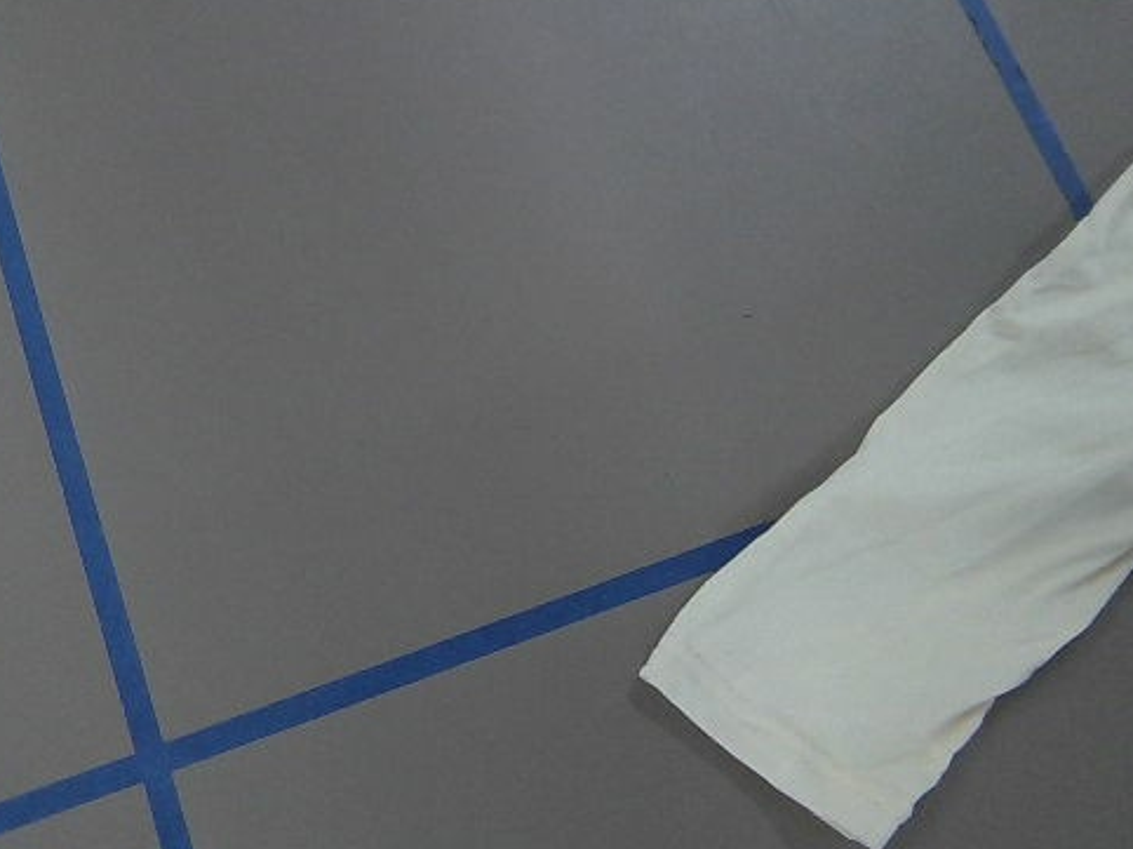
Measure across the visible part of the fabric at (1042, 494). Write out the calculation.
Real span ≈ 10.0 cm
Edges: (919, 379), (1127, 573)
Span in pixels = √((1127 - 919)² + (573 - 379)²) = 284 px
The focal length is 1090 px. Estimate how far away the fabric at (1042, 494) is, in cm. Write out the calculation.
Depth = focal length · real span / span in pixels = 1090 · 10.0 / 284 = 38.4 cm
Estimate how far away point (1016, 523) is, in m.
0.391
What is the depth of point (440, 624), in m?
0.388
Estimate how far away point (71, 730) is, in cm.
37.8
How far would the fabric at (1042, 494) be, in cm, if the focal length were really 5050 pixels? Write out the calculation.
Depth = focal length · real span / span in pixels = 5050 · 10.0 / 284 = 177.8 cm
